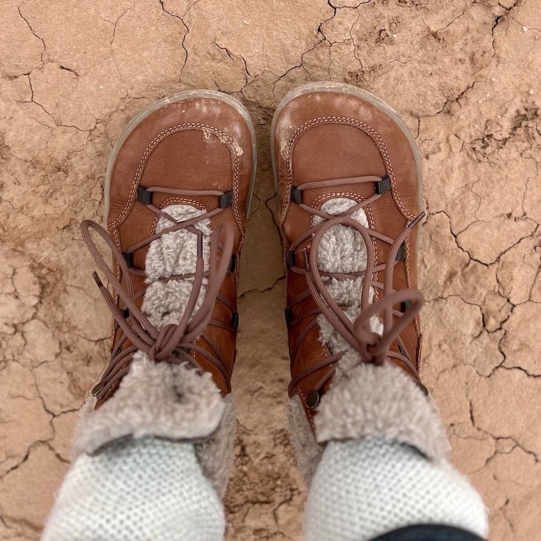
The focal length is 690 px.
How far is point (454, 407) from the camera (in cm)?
50.4
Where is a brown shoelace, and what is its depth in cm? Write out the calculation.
Location: (328, 303)
Opposite edges: (337, 179), (364, 361)
Apparent size = sqrt((364 - 337)^2 + (361 - 179)^2) = 184 px
True size ≈ 11.2 cm
Distance from the camera = focal length * true size / apparent size = 690 * 11.2 / 184 = 42.0 cm
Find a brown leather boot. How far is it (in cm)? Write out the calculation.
Location: (172, 268)
Opposite edges: (149, 434), (195, 90)
Apparent size = sqrt((195 - 149)^2 + (434 - 90)^2) = 347 px
True size ≈ 22.9 cm
Distance from the camera = focal length * true size / apparent size = 690 * 22.9 / 347 = 45.5 cm
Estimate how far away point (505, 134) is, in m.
0.48
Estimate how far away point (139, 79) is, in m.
0.48
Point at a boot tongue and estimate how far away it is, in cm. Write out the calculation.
Location: (344, 261)
Opposite edges: (342, 197), (342, 364)
Apparent size = 364 - 197 = 167 px
True size ≈ 10.9 cm
Distance from the camera = focal length * true size / apparent size = 690 * 10.9 / 167 = 45.0 cm
